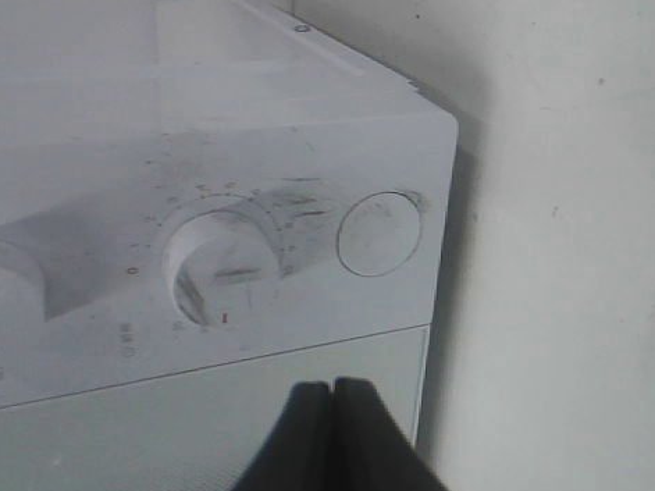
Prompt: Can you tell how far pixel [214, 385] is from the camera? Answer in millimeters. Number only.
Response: 266

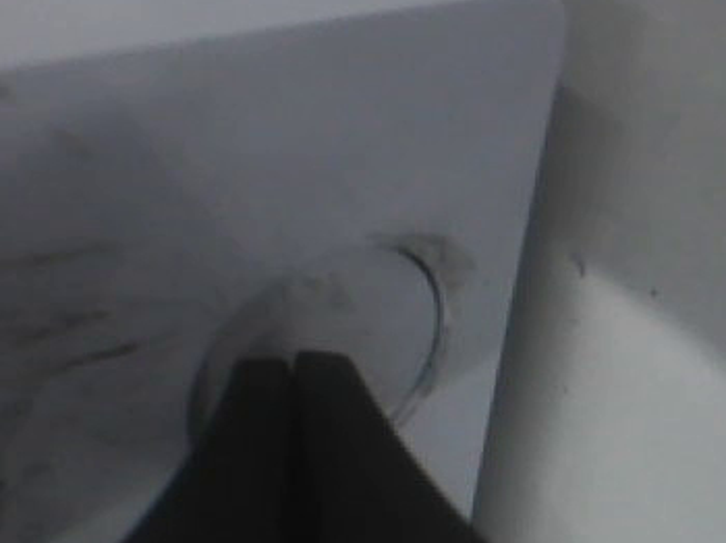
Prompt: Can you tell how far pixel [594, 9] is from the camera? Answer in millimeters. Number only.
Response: 138

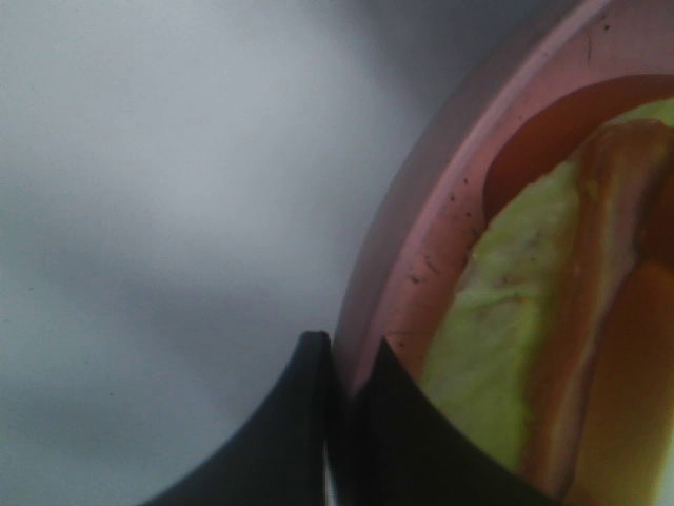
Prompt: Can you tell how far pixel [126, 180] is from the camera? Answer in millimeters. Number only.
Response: 203

